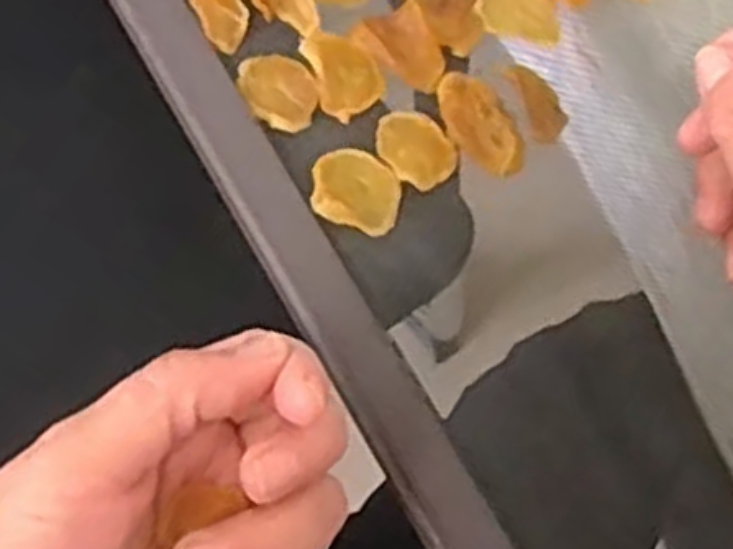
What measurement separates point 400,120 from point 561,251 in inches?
30.48

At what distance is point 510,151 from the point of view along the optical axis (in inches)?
14.25

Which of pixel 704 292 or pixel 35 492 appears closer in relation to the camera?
pixel 35 492

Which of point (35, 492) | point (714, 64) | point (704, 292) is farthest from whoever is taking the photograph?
point (704, 292)

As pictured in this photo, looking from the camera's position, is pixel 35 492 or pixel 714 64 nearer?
pixel 35 492

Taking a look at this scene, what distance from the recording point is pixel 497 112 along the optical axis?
36.4cm

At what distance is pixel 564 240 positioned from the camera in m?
1.13

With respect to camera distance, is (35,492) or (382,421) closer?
(35,492)

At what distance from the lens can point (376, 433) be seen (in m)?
0.35

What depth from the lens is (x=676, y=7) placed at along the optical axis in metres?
0.39

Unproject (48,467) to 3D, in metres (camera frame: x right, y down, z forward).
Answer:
(-0.073, 0.045, 0.257)

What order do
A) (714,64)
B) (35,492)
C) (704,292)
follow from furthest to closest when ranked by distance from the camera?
(704,292) > (714,64) > (35,492)

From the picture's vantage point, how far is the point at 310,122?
1.217ft

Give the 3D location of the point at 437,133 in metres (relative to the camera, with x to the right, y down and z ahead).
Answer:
(0.024, -0.047, 0.365)

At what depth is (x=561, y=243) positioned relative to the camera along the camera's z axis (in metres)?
1.12

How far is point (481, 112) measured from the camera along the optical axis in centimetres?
36.7

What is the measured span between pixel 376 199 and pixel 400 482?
0.09 metres

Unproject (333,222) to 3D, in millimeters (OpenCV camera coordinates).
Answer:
(-10, -17, 357)

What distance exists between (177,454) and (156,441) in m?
0.03

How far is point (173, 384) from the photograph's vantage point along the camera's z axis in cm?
26.2

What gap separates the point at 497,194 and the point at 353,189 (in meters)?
0.79

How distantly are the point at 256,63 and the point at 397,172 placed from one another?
0.06m

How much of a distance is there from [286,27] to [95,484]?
18.7 cm
